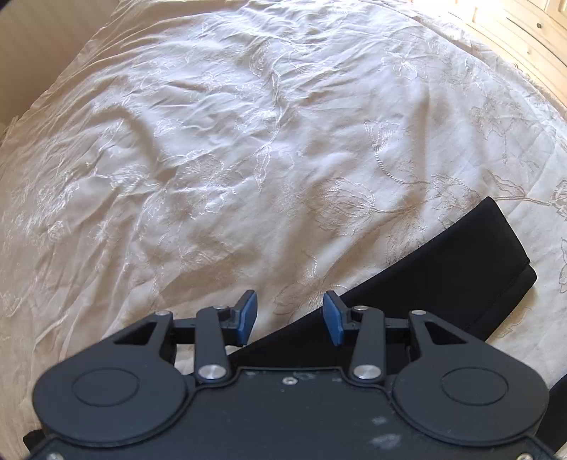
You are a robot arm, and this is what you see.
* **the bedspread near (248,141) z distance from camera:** 27 cm.
